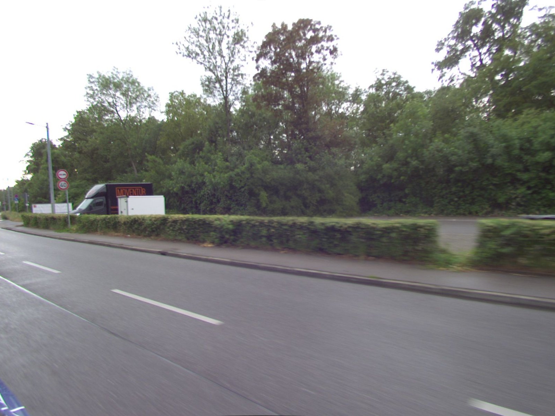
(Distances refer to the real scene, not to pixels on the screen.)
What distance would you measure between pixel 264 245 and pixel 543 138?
17.5 m

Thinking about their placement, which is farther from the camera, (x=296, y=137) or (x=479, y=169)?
(x=296, y=137)

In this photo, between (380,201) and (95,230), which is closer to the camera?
(95,230)

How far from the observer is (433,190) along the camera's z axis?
23.5 metres

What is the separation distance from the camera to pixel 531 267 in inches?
251

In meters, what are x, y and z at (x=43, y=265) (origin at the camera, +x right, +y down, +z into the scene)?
(-6.68, 1.60, 9.62)

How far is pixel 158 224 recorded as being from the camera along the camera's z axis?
14.1 meters

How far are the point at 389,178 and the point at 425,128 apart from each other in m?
4.33

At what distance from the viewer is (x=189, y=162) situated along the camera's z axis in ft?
123

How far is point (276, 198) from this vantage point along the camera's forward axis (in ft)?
91.1

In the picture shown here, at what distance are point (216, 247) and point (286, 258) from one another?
3.31 m

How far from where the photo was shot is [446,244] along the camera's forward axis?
7465 millimetres

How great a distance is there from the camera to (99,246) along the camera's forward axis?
46.7 feet

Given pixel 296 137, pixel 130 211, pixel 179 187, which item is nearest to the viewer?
pixel 130 211

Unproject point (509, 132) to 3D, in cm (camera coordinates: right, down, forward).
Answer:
(1300, -410, 1994)

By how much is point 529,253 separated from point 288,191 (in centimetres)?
2095

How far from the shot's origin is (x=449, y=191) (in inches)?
901

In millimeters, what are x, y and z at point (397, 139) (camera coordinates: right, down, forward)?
(8152, -4556, 23905)

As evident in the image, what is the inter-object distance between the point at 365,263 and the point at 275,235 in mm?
2971

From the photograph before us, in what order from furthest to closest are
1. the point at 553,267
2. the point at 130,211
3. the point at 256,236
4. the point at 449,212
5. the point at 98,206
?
the point at 98,206
the point at 449,212
the point at 130,211
the point at 256,236
the point at 553,267

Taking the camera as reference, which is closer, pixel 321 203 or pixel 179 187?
pixel 321 203

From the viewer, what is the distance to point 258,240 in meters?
10.5

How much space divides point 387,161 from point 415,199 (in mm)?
3533
